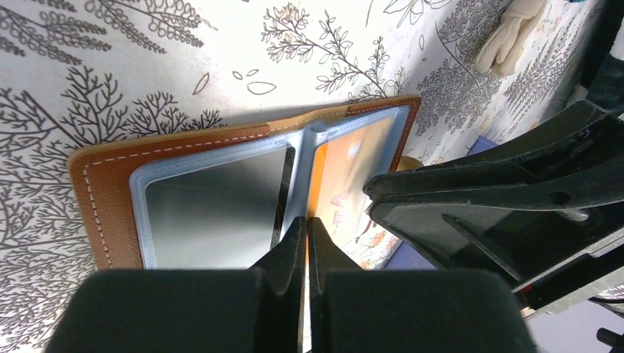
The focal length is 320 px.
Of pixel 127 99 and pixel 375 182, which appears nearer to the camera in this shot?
pixel 127 99

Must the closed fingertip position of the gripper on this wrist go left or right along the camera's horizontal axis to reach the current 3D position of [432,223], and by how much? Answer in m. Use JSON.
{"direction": "right", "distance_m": 0.060}

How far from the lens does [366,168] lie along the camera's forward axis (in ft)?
0.545

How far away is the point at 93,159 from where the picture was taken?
0.262ft

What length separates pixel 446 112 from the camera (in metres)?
0.208

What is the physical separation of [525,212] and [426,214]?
44 mm

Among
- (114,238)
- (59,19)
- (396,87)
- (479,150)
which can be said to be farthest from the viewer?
(479,150)

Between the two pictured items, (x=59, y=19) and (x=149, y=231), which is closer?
(x=59, y=19)

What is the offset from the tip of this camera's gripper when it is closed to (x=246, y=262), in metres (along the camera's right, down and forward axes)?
(-0.028, 0.019, -0.005)

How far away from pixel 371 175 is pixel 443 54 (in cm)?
7.4

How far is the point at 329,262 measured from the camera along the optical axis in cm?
8.9

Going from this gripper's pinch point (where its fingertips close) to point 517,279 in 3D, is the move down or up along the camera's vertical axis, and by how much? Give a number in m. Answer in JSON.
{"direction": "down", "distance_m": 0.029}

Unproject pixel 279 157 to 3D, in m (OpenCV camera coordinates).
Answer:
(-0.013, -0.009, 0.121)

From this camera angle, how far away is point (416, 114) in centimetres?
17.8

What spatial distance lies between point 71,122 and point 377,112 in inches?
4.51

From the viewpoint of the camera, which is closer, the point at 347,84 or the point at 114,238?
the point at 114,238

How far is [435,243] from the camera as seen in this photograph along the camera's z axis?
0.532 feet

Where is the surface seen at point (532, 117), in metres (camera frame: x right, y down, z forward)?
(0.259, -0.074, 0.370)

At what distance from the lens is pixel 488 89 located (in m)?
0.235

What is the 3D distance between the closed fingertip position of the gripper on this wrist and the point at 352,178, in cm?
3.1

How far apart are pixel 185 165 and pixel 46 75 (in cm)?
3.9

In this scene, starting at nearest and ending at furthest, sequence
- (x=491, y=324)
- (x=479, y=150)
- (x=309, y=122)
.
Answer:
(x=491, y=324), (x=309, y=122), (x=479, y=150)

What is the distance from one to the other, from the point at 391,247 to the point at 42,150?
0.904 ft

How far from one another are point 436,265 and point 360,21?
0.402 feet

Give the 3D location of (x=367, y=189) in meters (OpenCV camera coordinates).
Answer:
(0.030, 0.005, 0.173)

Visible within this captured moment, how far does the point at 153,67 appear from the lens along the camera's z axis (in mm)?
81

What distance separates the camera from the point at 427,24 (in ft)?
0.470
